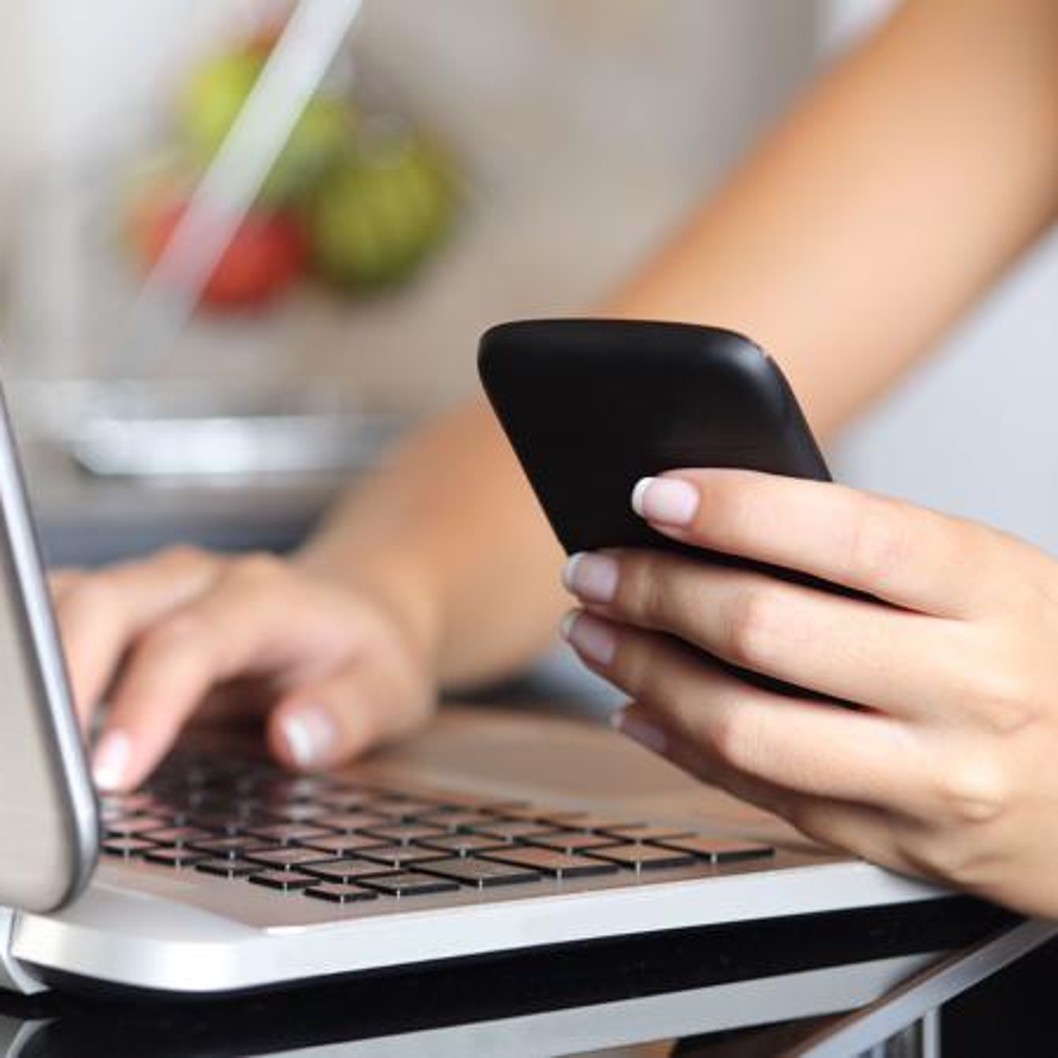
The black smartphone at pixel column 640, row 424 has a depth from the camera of 57.7 centimeters.
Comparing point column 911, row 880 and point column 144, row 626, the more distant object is point column 144, row 626.
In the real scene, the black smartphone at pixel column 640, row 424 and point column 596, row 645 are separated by 7.5 centimeters, point to point.
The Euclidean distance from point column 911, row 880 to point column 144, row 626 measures 25.0 centimeters.
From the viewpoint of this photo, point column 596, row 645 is 64.1 centimeters away.
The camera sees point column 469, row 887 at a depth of 56.5 centimeters.
